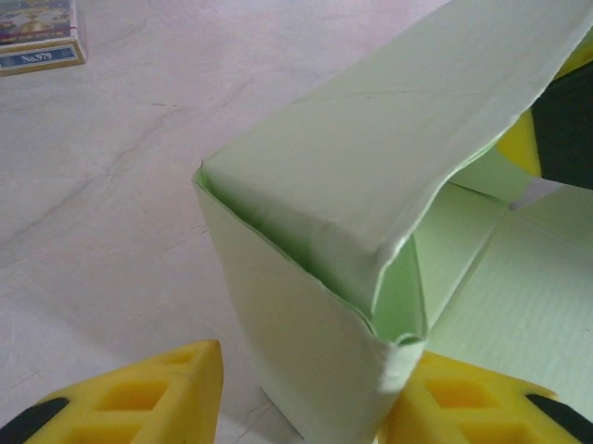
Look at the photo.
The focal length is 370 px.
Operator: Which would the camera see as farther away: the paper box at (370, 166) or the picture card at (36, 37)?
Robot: the picture card
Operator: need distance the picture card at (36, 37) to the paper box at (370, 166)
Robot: 30.4 cm
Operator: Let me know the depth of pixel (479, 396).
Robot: 6.7 cm
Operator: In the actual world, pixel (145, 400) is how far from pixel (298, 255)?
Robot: 4.3 cm
